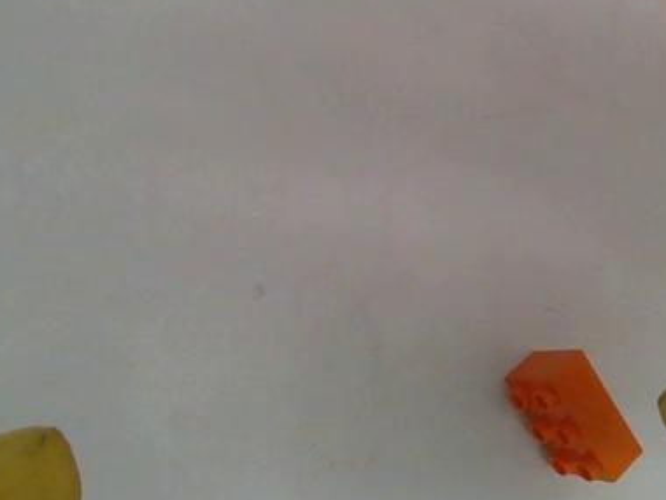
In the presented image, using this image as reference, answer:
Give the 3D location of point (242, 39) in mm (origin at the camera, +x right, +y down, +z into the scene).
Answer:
(-35, -81, 267)

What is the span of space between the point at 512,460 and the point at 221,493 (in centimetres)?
11.5

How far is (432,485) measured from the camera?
0.27 m

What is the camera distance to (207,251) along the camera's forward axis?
251 mm

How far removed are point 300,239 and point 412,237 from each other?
0.153ft

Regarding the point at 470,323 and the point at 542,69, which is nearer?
the point at 470,323

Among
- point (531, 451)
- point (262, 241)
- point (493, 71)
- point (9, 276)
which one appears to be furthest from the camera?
point (493, 71)

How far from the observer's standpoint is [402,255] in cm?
27.5

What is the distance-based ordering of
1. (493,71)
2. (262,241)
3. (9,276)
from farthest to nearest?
1. (493,71)
2. (262,241)
3. (9,276)

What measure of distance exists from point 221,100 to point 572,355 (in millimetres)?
164

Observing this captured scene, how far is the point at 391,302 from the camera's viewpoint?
0.887ft

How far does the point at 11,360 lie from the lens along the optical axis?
0.23 meters

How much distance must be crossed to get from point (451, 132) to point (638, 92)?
116 millimetres

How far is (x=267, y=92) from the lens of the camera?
0.27 meters

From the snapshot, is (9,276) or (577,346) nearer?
(9,276)

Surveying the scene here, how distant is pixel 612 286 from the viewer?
0.31 metres

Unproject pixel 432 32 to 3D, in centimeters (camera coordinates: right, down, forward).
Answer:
(4.4, -9.6, 29.6)

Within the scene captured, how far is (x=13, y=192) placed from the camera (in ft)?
0.77

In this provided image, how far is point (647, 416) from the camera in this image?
0.992 ft

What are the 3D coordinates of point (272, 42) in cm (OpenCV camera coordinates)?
(-2.4, -8.1, 27.0)

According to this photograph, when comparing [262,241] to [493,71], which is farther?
[493,71]

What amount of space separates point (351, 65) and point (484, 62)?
0.215 ft

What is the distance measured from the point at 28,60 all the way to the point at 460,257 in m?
0.17
